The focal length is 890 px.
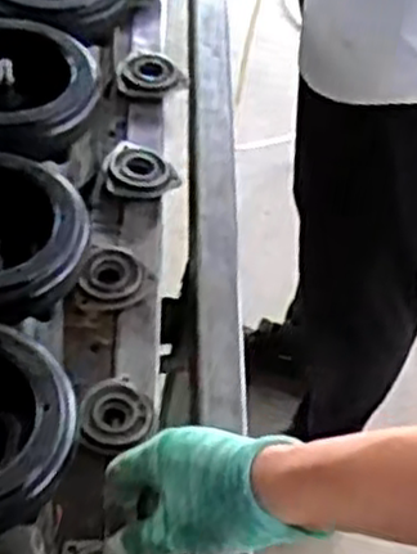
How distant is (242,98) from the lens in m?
2.00

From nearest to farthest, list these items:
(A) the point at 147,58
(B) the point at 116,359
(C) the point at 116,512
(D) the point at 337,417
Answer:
(C) the point at 116,512
(B) the point at 116,359
(A) the point at 147,58
(D) the point at 337,417

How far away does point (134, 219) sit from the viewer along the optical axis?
77.6 cm

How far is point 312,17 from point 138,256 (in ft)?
1.28

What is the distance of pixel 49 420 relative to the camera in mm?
415

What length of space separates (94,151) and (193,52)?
7.65 inches

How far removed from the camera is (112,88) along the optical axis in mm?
865

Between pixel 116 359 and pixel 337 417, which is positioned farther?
pixel 337 417

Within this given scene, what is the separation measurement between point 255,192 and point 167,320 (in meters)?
1.03

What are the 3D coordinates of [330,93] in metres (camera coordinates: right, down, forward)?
(0.124, -0.187, 0.990)

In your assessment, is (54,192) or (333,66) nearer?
(54,192)

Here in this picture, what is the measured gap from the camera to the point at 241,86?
199.4cm

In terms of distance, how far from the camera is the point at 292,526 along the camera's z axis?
0.49m

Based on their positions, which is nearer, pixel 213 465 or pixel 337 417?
pixel 213 465

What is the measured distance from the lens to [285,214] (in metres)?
1.79

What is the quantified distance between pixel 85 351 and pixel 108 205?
0.15 meters

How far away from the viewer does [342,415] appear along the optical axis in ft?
4.67

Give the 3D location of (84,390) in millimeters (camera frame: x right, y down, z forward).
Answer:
(-90, 82, 644)

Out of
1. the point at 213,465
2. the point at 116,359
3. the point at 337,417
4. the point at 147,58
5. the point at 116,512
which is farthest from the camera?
the point at 337,417

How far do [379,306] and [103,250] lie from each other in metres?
0.64

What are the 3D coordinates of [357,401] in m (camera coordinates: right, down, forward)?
(0.229, 0.195, 1.404)

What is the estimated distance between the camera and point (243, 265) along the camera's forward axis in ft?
5.90

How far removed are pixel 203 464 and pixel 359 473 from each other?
0.301 ft
